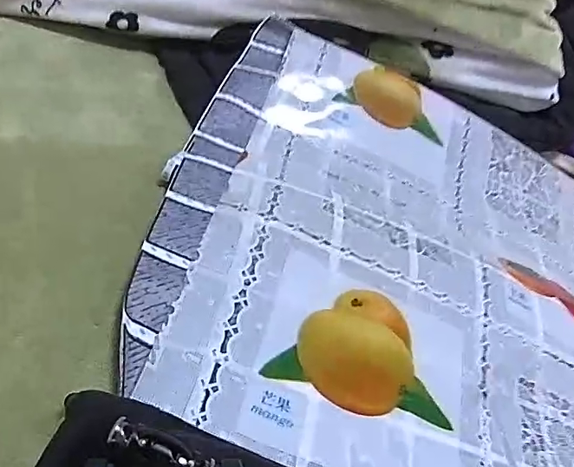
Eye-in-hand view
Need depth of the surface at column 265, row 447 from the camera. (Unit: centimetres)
about 16.8 cm
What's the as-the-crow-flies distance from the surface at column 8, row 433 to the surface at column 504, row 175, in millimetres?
about 379 mm
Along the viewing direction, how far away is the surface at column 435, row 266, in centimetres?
about 28.1 cm
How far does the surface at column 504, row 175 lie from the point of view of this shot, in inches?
about 15.5 in
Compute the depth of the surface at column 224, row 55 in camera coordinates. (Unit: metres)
about 0.390 m
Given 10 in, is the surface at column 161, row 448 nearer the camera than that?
yes
